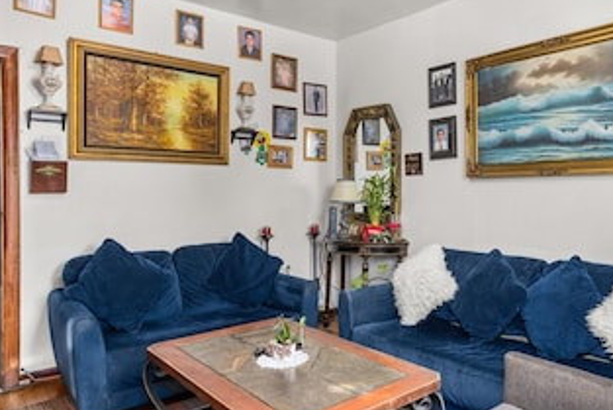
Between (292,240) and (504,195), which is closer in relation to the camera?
(504,195)

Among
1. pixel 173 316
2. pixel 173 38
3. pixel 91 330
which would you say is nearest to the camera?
pixel 91 330

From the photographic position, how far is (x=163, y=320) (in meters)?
3.34

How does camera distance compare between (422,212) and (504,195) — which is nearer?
(504,195)

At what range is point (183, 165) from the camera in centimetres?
409

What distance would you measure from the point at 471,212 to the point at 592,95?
120 cm

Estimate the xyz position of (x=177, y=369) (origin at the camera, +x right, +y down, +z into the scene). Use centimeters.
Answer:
(-52, 71, 230)

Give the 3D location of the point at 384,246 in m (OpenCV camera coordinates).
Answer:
(0.67, 0.33, 3.95)

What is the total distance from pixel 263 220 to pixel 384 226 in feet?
3.53

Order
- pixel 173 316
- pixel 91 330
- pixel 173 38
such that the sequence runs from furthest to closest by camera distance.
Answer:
1. pixel 173 38
2. pixel 173 316
3. pixel 91 330

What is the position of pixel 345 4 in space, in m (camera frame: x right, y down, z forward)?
(0.34, -1.58, 3.86)

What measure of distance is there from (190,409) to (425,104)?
2.67 meters

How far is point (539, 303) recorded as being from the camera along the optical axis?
234cm

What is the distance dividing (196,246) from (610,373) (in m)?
2.94

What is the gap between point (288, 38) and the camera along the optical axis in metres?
4.54

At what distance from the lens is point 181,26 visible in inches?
159

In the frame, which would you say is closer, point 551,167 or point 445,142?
point 551,167

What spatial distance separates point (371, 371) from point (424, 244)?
1.94 m

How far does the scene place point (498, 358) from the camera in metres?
2.34

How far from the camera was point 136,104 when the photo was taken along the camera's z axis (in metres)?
3.88

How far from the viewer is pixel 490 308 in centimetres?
256

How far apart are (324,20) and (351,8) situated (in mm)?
385

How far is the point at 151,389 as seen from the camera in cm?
274
